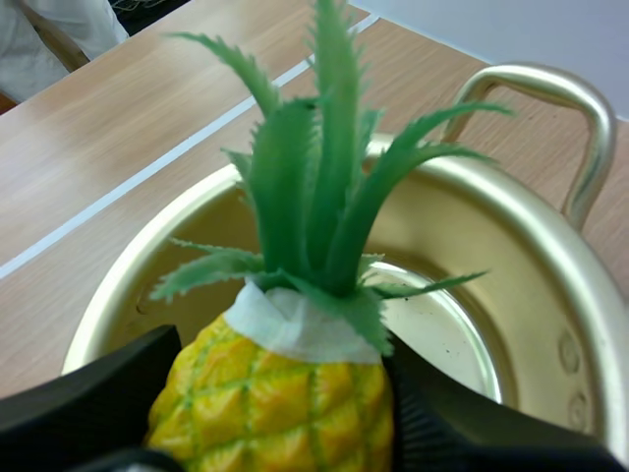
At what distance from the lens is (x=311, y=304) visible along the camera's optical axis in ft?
0.279

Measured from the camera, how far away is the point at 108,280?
13.9 centimetres

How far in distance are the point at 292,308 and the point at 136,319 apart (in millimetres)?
84

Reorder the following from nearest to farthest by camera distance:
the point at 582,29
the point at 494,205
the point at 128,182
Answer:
the point at 494,205 → the point at 582,29 → the point at 128,182

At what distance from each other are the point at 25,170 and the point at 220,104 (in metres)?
0.178

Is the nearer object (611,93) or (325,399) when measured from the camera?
(325,399)

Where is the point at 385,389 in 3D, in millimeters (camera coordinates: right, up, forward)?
(16, -34, 87)

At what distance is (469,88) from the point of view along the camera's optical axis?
0.418 feet

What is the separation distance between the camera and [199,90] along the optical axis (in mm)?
318

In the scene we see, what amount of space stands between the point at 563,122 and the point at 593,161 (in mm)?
130

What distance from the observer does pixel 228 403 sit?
0.239 ft

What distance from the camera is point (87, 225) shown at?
26.3 centimetres

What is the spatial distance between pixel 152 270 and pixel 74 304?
4.90 inches

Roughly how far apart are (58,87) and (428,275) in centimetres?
41.3

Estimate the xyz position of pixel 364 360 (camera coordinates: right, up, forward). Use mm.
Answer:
(11, -27, 85)

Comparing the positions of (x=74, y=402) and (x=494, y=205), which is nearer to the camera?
(x=74, y=402)

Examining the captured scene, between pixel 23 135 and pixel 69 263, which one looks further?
pixel 23 135

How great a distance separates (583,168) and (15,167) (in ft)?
1.313

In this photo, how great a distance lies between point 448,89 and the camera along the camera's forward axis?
24.7cm

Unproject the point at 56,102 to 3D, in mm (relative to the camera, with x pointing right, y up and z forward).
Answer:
(-253, 133, 366)

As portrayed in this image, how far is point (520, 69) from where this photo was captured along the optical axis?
115 mm

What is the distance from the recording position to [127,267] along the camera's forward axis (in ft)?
0.461

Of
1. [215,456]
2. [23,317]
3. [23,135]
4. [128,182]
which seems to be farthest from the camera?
[23,135]
